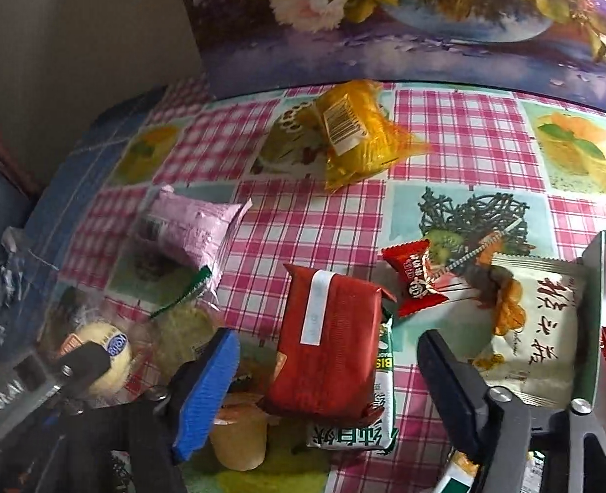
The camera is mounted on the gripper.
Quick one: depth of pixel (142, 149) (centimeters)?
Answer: roughly 35.7 centimeters
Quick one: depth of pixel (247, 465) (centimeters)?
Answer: roughly 12.6 centimeters
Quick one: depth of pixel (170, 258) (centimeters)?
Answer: roughly 21.6 centimeters
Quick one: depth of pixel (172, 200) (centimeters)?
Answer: roughly 21.9 centimeters
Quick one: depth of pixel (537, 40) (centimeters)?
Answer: roughly 17.3 centimeters
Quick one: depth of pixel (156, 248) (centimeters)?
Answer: roughly 21.2 centimeters
